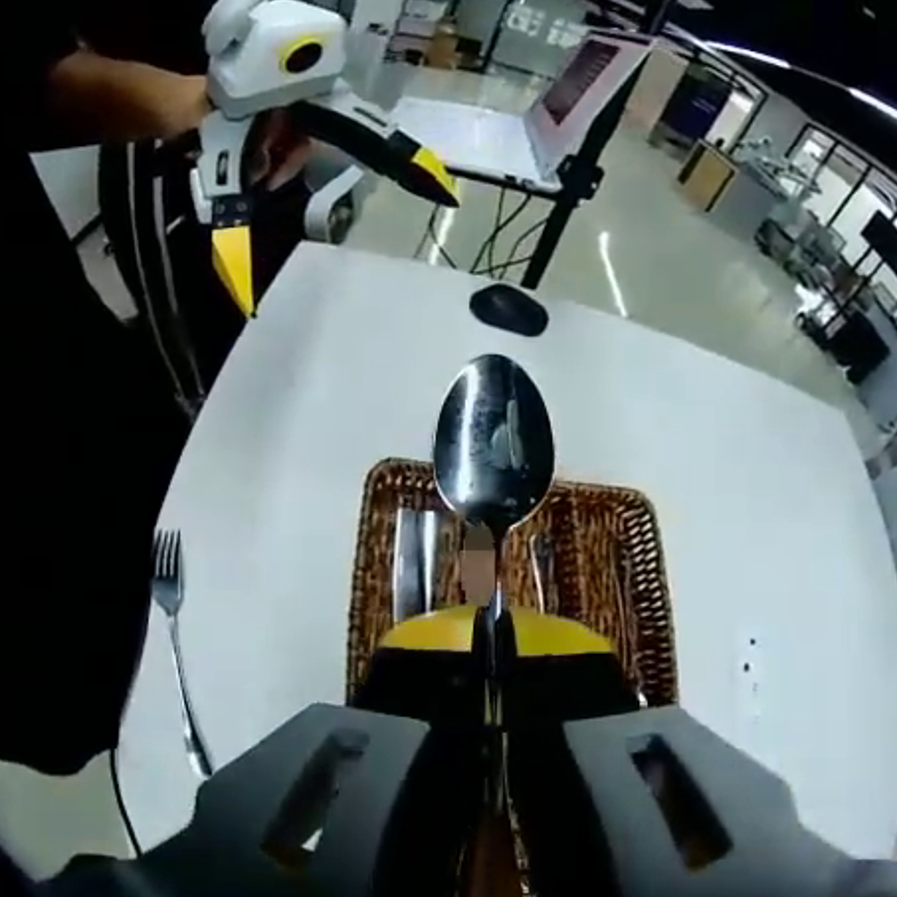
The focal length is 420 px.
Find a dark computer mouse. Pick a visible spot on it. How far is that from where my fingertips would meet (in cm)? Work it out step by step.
Where the fingertips would meet: at (522, 601), depth ≈ 12.8 cm
Dark computer mouse: at (501, 305), depth ≈ 50.5 cm
Forward = object depth − fingertip depth = 50.5 − 12.8 = 37.7 cm
Right of the fingertips ≈ 0.7 cm
Down from the fingertips ≈ -20.9 cm
Distance = √(forward² + right² + down²) = √(37.7² + 0.7² + (-20.9)²) = 43.1 cm
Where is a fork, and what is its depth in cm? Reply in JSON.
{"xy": [169, 547], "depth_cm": 25.9}
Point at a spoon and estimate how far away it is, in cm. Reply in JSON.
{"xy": [494, 434], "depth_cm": 14.2}
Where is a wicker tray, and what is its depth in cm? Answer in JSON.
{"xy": [608, 587], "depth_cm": 35.3}
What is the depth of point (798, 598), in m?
0.412
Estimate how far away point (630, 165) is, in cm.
430.4
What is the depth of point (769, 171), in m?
3.730
